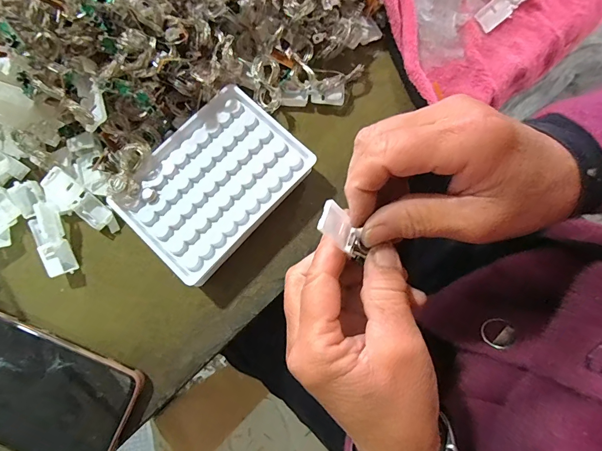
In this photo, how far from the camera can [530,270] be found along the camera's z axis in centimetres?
30.7

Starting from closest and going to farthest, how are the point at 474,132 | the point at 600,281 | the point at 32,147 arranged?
the point at 474,132 → the point at 600,281 → the point at 32,147

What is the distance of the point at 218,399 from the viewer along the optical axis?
76.3cm

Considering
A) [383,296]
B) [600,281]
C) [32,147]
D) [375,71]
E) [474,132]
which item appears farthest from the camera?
[375,71]

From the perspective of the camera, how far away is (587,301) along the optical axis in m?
0.23

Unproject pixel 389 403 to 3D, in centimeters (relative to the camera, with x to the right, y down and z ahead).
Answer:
(4.3, 8.6, 17.9)

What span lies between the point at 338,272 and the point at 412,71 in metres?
0.20

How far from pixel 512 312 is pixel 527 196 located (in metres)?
0.18

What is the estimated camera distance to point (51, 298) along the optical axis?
0.28 metres

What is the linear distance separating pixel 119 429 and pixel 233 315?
106 millimetres

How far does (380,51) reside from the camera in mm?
324

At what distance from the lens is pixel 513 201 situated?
0.594 ft

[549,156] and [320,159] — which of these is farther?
[320,159]

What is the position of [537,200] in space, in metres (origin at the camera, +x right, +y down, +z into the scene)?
(0.117, -0.012, 0.182)

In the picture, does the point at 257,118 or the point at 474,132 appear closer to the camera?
the point at 474,132

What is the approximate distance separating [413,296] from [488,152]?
97 mm

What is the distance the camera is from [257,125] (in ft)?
0.93

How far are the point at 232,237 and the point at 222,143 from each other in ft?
0.24

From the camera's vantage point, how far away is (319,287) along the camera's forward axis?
0.20 metres

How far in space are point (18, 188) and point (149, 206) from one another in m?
0.11

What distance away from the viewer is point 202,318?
0.28 meters

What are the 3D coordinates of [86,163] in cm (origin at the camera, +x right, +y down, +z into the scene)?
(-16.8, -4.8, 28.8)
